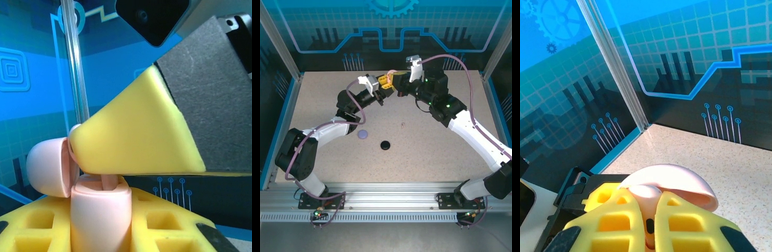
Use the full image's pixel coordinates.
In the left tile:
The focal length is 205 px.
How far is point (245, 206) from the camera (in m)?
0.59
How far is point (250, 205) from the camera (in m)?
0.58
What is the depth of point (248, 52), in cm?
8.2
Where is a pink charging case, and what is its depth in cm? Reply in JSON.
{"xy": [100, 220], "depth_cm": 5.9}
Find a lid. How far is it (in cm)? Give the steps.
Pixel: (48, 168)
Endpoints: (50, 139), (50, 195)
Size in the image = 195 - 139 = 56 px
Real size ≈ 2.0 cm
Distance from the camera = focal length × real size / size in the image = 205 × 2.0 / 56 = 7.3 cm
